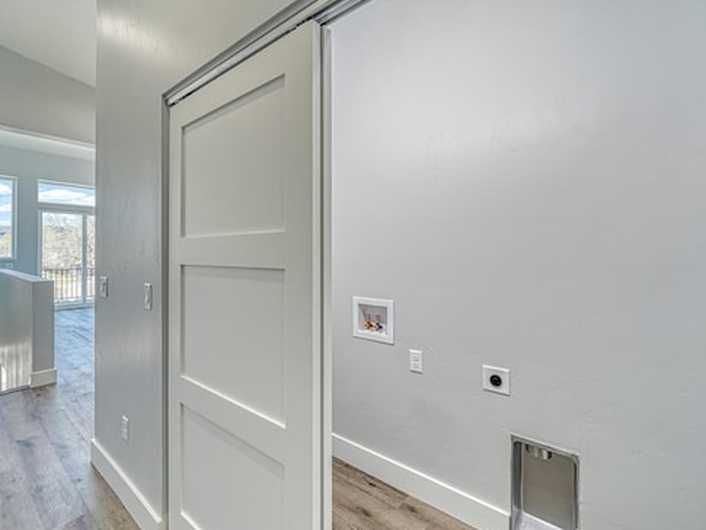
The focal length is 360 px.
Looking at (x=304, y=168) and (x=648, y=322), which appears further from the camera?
(x=648, y=322)

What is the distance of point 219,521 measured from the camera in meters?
1.31

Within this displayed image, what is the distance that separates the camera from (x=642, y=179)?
132 cm

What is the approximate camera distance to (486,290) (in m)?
1.71

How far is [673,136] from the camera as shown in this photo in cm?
125

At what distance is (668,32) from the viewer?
1255mm

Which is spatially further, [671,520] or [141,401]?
[141,401]

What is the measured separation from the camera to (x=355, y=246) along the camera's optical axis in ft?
7.45

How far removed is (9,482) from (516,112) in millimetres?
3348

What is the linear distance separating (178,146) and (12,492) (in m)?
2.14

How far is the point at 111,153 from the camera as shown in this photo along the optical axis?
201 cm

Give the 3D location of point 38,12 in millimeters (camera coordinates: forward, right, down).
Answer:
(2946, -2562, -2058)

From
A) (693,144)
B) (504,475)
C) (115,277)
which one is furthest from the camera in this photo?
(115,277)

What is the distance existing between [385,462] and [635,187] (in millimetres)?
1822

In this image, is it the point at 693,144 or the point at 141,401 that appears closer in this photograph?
the point at 693,144

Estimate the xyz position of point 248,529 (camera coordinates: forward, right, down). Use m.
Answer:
(1.20, -0.35, 0.88)

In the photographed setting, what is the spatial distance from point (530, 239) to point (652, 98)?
0.63 m

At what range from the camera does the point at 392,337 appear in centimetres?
208

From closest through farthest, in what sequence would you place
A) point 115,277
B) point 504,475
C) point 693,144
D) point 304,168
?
point 304,168
point 693,144
point 504,475
point 115,277

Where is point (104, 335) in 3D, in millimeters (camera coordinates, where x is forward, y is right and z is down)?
(2112, -1458, 414)

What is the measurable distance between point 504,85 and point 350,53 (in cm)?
109

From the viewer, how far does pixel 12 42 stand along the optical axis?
326 cm

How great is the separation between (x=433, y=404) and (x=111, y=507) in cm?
175
